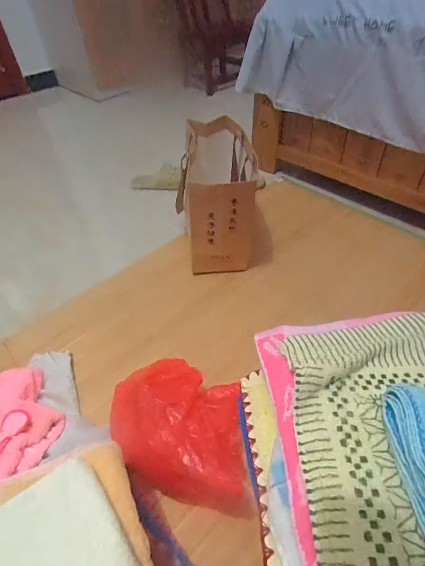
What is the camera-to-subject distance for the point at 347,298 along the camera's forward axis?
0.841m

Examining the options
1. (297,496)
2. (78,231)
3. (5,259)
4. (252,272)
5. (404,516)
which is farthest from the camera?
(78,231)

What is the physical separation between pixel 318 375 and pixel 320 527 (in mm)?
115

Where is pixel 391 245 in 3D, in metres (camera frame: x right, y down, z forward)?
(0.496, -0.104, 0.883)

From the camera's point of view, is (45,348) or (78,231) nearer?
(45,348)

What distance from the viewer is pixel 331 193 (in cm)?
110.2

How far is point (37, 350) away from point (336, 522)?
0.707 metres

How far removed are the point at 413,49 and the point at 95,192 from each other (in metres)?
1.207

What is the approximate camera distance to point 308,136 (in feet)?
3.295

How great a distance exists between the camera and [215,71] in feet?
5.635

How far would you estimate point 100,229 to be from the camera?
119.3 cm

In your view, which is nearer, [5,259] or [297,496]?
[297,496]

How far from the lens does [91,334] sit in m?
0.761

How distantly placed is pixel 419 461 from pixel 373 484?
0.038 metres

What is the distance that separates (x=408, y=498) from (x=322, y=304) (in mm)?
633

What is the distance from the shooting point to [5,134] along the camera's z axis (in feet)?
4.944

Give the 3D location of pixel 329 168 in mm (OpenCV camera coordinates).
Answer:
(375, -364, 1017)

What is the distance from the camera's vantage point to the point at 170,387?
527 millimetres

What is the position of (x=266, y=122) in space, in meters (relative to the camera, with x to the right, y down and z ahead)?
(0.191, -0.574, 1.140)

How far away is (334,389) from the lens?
307mm

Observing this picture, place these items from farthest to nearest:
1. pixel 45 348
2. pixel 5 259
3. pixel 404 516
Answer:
pixel 5 259
pixel 45 348
pixel 404 516

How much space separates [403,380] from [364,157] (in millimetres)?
754

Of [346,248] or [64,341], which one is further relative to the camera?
[346,248]
